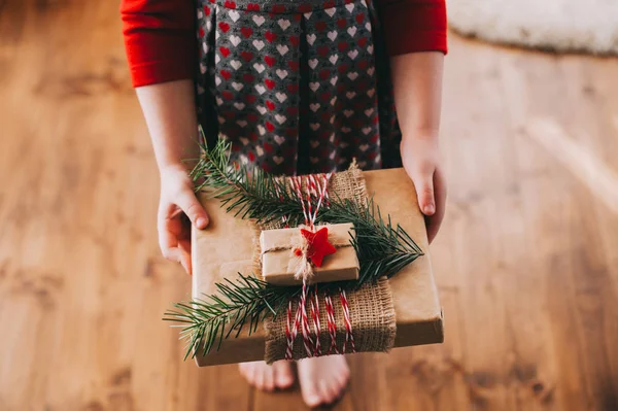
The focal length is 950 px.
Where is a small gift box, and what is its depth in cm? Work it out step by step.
Pixel: (309, 254)
Edges: (262, 257), (355, 252)
Apparent size = √((355 - 262)² + (257 - 252)²) = 93 px
Actual size ≈ 9.0 cm
Depth = focal length × actual size / apparent size = 950 × 9.0 / 93 = 91.9 cm
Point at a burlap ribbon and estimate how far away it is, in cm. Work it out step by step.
Pixel: (358, 302)
Edges: (338, 345), (352, 164)
Apparent size = √((352 - 338)² + (345 - 164)²) = 182 px
Actual size ≈ 17.7 cm
Depth = focal length × actual size / apparent size = 950 × 17.7 / 182 = 92.4 cm
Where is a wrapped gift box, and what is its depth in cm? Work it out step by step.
Pixel: (239, 251)
Edges: (194, 274), (431, 264)
Apparent size = √((431 - 194)² + (274 - 264)²) = 237 px
Actual size ≈ 23.9 cm
Depth = focal length × actual size / apparent size = 950 × 23.9 / 237 = 95.8 cm
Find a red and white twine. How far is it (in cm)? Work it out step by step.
Pixel: (302, 317)
Edges: (310, 175), (318, 354)
Apparent size = √((318 - 310)² + (354 - 175)²) = 179 px
Actual size ≈ 18.4 cm
Depth = focal length × actual size / apparent size = 950 × 18.4 / 179 = 97.7 cm
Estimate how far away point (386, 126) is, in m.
1.245
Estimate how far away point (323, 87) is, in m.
1.099
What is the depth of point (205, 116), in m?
1.177
